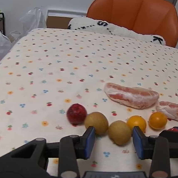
Which lies at a shorter distance from the camera: the dotted tablecloth at (54, 70) or the fluffy white cushion at (116, 31)?
Answer: the dotted tablecloth
What distance separates the orange chair at (137, 12) from the camera?
Answer: 72.0 centimetres
Work out how far the rack at (4, 24) is from the dotted tablecloth at (54, 70).
Answer: 165.5 centimetres
Measure how far the red fruit at (76, 114) and the fluffy white cushion at (116, 31) are from each other.
Answer: 59.9 centimetres
Which of the red fruit at (76, 114) and the rack at (4, 24) is at the front, depth-wise?
Answer: the red fruit
I wonder if the point at (138, 148) is further away from the camera than the point at (154, 27). True or false?
Answer: false
Which object lies further away from the lens, the point at (1, 113) or the point at (94, 75)?
Answer: the point at (94, 75)
What depth does the camera see the point at (60, 75) at?
Answer: 25.7 centimetres
